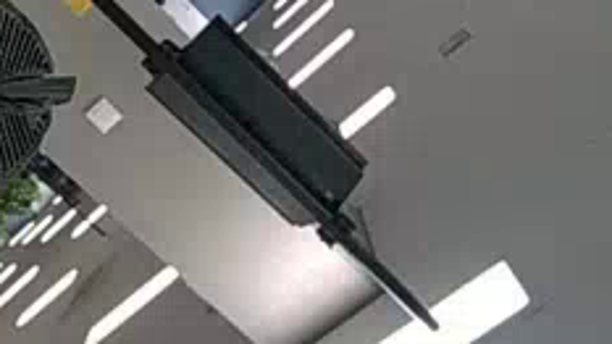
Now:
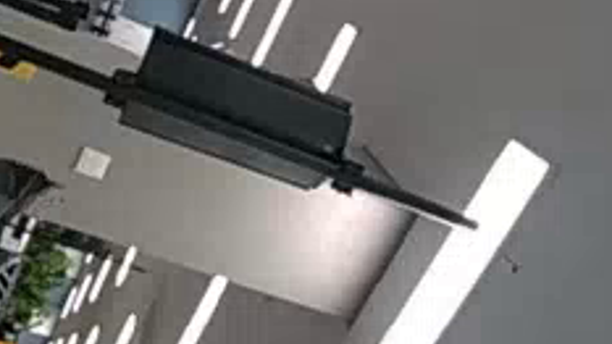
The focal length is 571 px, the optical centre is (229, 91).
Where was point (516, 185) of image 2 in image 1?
[491, 304]
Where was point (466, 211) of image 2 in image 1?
[432, 309]
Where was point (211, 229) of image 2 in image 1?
[185, 223]
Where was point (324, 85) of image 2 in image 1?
[347, 134]
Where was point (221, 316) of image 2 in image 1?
[158, 307]
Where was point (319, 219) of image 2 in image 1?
[290, 257]
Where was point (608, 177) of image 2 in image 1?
[584, 336]
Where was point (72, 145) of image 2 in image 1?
[93, 91]
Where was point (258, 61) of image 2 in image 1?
[293, 86]
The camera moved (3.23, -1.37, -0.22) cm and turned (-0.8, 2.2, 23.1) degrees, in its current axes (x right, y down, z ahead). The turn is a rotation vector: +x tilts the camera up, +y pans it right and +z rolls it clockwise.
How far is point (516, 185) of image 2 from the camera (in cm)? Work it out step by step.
Match in image 1: (491, 304)
Lens distortion: small
With the camera's turn undone = (491, 304) rotated by (0.8, -2.2, -23.1) degrees = (524, 179)
Shift in x = 524 - 516 = 8 px, too small to triangulate
Depth by eye ~ 221.2 cm
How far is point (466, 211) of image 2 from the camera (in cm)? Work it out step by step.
Match in image 1: (432, 309)
Lens distortion: small
With the camera's turn undone = (432, 309) rotated by (0.8, -2.2, -23.1) degrees = (473, 206)
Shift in x = 473 - 466 = 7 px, too small to triangulate
Depth by eye ~ 241.1 cm
